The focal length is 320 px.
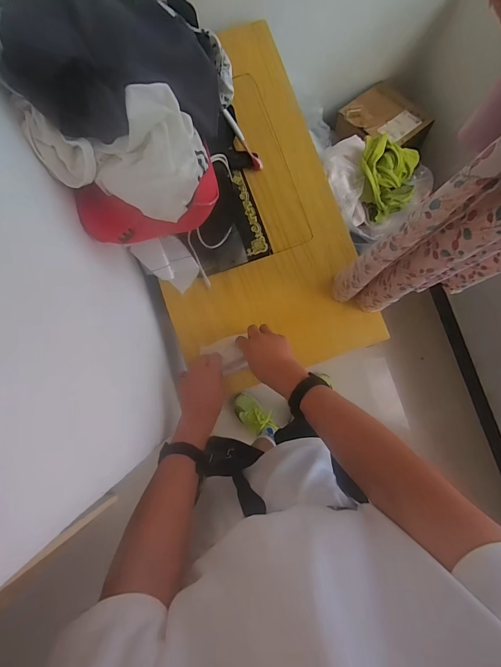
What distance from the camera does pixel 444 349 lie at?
142.7 cm

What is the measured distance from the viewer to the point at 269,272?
2.289 ft

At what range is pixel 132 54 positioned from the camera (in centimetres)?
39.6

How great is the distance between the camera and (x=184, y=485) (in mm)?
406

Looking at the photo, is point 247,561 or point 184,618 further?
point 247,561

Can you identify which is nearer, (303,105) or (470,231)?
(470,231)

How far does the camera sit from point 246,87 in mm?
729

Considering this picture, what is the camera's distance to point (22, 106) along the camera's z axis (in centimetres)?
36.6

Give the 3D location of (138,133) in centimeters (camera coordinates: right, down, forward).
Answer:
(-13.2, -23.6, 37.8)

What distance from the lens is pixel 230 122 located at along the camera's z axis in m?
0.70

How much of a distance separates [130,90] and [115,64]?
0.211 ft

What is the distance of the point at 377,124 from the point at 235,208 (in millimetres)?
712

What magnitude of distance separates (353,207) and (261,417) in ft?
2.73

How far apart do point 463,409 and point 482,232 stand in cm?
135.8

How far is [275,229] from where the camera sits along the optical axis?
27.82 inches

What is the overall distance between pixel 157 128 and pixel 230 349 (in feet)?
1.23

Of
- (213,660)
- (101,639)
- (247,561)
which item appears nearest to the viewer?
(213,660)

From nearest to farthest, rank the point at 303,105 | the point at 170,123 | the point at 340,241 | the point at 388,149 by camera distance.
the point at 170,123
the point at 340,241
the point at 388,149
the point at 303,105

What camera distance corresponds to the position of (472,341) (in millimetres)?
1268

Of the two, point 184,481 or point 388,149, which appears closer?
point 184,481

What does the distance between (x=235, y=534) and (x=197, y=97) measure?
22.04 inches

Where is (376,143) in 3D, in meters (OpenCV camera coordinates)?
(0.351, -0.530, 0.894)

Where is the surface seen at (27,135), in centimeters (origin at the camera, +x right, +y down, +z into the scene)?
(-26.1, -23.1, 37.4)
